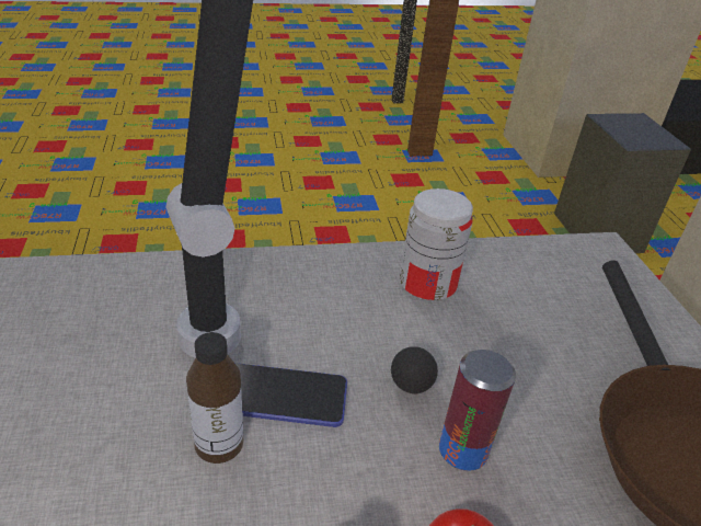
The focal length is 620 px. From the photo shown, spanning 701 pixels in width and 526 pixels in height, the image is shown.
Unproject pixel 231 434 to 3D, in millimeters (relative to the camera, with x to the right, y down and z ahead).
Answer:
(-121, 174, 626)

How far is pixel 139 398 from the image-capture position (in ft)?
2.305

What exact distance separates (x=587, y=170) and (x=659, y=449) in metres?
1.774

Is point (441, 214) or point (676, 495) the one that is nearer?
point (676, 495)

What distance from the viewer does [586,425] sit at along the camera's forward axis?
727 millimetres

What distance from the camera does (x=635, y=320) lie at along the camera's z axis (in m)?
0.798

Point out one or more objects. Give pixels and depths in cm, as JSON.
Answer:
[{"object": "bottle", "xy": [215, 400], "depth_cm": 58.4}, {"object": "can", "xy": [475, 409], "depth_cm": 60.2}, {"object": "ball", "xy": [414, 369], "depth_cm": 70.9}, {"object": "jar", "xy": [436, 243], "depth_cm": 81.7}]

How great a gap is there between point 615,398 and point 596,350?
4.60 inches

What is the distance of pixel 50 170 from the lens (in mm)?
2553

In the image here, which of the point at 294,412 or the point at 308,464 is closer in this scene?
the point at 308,464

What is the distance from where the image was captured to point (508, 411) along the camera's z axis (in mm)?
734

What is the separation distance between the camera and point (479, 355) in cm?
61.3

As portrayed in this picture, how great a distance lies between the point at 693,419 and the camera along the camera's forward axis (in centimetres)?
74.3

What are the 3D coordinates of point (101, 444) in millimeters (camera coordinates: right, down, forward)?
(-266, 194, 650)

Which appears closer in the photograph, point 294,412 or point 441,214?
point 294,412

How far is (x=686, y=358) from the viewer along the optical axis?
0.830 m

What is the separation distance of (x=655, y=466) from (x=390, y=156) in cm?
230.0

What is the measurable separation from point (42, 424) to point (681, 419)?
28.55 inches
